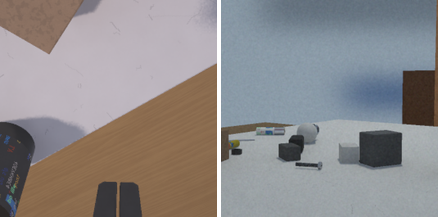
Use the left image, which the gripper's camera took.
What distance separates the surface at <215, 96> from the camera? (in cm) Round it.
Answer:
Approx. 99 cm
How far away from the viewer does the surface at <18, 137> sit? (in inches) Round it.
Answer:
Approx. 11 in
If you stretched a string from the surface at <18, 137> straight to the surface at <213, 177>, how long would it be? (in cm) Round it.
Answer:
Approx. 102 cm
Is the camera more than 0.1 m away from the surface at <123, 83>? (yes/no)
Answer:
Yes
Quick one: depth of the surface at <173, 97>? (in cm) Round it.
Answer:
Approx. 100 cm
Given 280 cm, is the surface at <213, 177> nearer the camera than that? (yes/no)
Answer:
Yes
